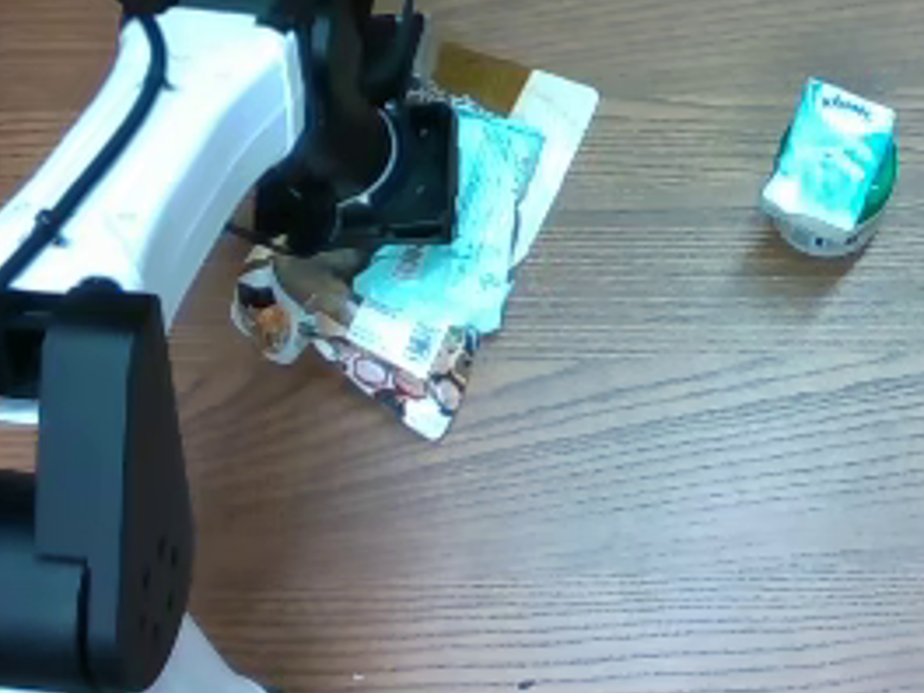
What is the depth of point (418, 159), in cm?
80.0
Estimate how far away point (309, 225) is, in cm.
79.6
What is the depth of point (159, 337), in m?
0.47
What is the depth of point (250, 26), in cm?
60.8
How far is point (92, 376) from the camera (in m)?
0.45
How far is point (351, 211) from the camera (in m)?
0.78
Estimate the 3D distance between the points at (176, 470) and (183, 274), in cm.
7.6
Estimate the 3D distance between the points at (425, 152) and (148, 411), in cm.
34.8
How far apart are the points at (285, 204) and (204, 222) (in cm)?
24.9
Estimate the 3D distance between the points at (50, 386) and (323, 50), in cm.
22.6
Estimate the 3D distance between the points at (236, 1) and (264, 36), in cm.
3.0
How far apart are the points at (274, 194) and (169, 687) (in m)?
0.29
